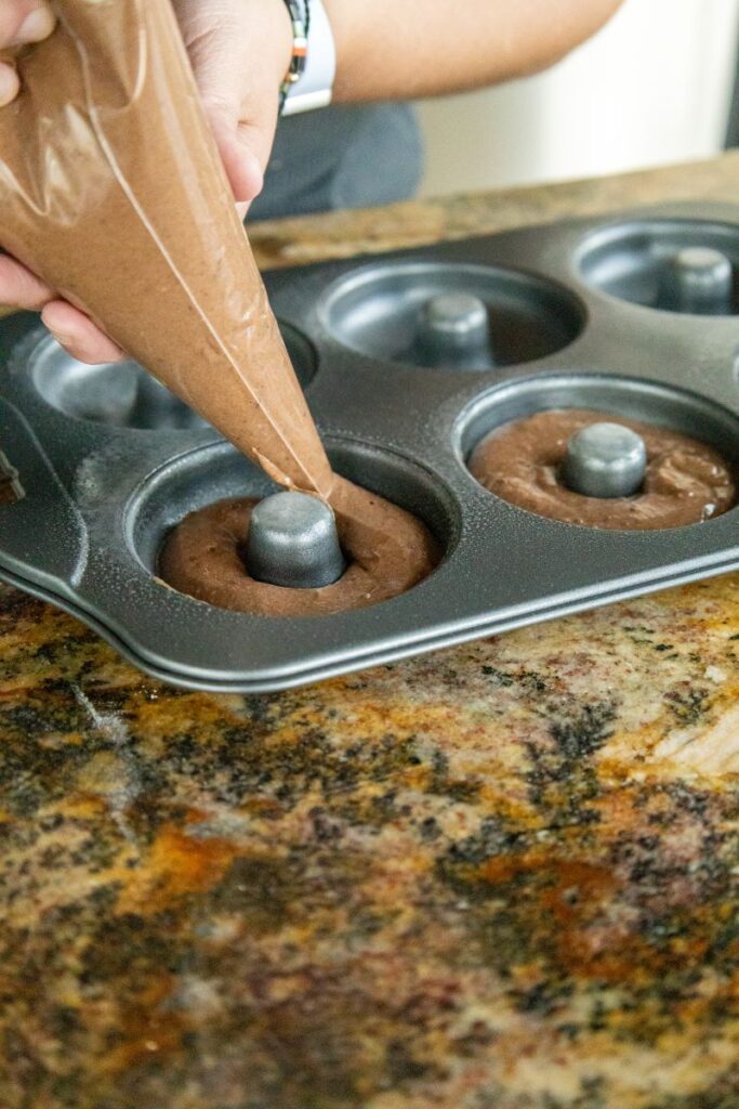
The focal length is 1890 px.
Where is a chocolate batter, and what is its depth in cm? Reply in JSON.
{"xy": [359, 586], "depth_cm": 46.7}
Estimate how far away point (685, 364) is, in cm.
54.4
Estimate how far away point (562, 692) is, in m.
0.435
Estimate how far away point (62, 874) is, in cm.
39.1
